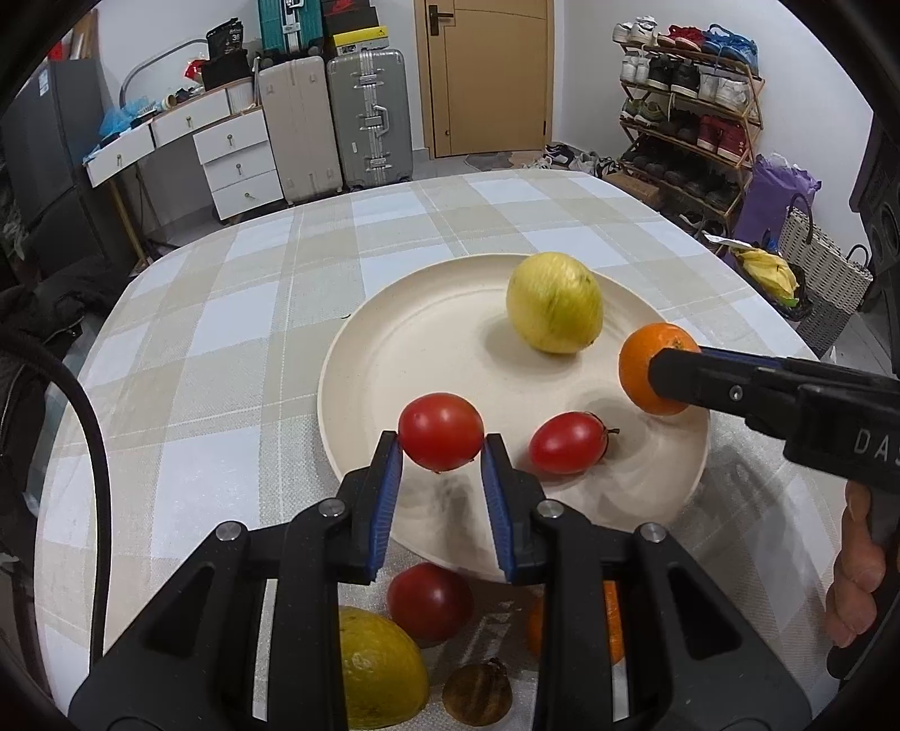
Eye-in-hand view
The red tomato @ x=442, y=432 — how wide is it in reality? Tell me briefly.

The red tomato @ x=442, y=432 is roughly 2.9 cm across.

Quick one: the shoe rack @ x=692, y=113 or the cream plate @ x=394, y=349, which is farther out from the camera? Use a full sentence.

Comparing the cream plate @ x=394, y=349 with the shoe rack @ x=692, y=113, the object at greater depth is the shoe rack.

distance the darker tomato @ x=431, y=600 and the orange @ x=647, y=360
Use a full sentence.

The estimated distance from the orange @ x=647, y=360 to the darker tomato @ x=431, y=600 is 13.1 cm.

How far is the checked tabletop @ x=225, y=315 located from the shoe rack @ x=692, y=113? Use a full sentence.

A string stretched from the checked tabletop @ x=225, y=315 to the shoe rack @ x=692, y=113 would measure 196.9 cm.

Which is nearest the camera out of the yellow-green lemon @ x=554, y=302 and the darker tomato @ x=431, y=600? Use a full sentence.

Comparing the yellow-green lemon @ x=554, y=302 with the darker tomato @ x=431, y=600, the nearer to the camera is the darker tomato.

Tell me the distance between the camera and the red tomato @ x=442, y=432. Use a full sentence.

In camera coordinates, the red tomato @ x=442, y=432 has a depth of 11.2 cm.

